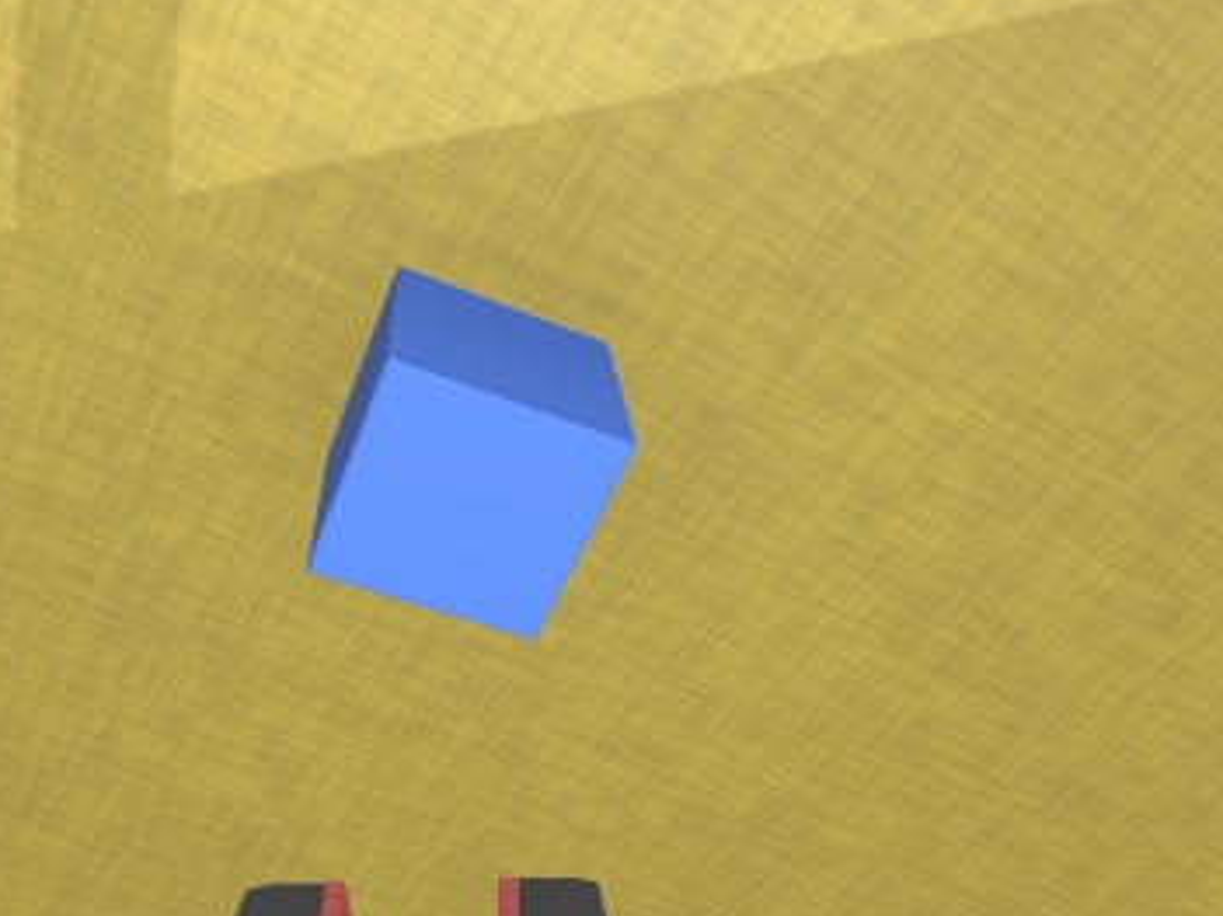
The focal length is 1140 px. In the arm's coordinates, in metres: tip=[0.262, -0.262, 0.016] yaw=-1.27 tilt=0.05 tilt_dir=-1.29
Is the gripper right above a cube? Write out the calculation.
Cube: pixel (468, 458)
Where the gripper would land: (434, 471)
Error right in the image ~ 0.005 m
Error up in the image ~ 0.002 m
Image right, in the arm's axes = (cos(yaw), sin(yaw)) = (cos(-1.27), sin(-1.27)) = (0.296, -0.955)
Image up, in the arm's axes = (-sin(yaw), cos(yaw)) = (0.955, 0.296)
Move = error right * image right + error up * image up = 0.005 * (0.296, -0.955) + 0.002 * (0.955, 0.296) = (0.003, -0.004) m
Target = tip + move = (0.262, -0.262) + (0.003, -0.004) = (0.265, -0.266) m
Length of the move = sqrt(0.003**2 + (-0.004)**2) = 0.005 m
Lined up (within 0.02 m)? 0.005 < 0.02, so yes
